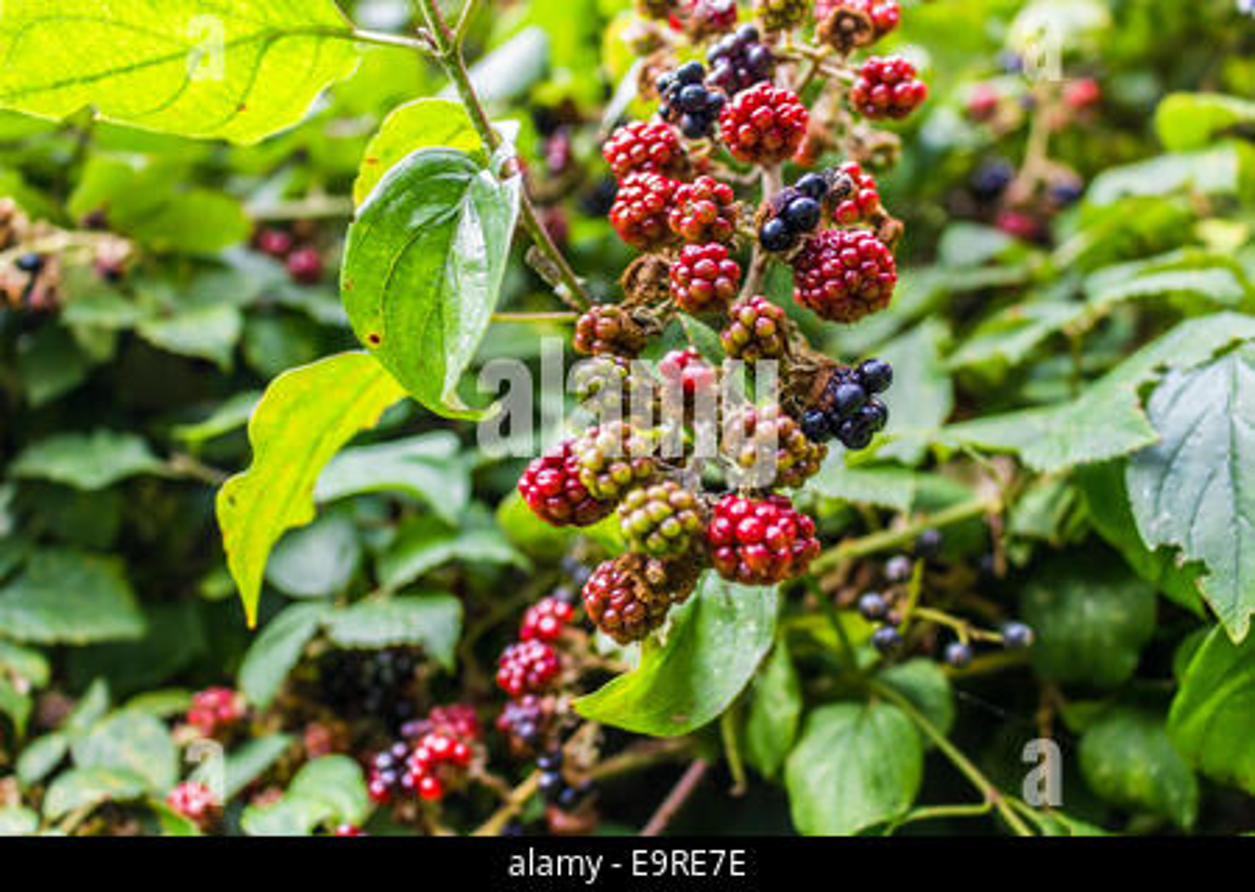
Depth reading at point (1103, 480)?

9.8 in.

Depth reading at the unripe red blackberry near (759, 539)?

7.7 in.

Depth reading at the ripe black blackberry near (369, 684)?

11.1 in.

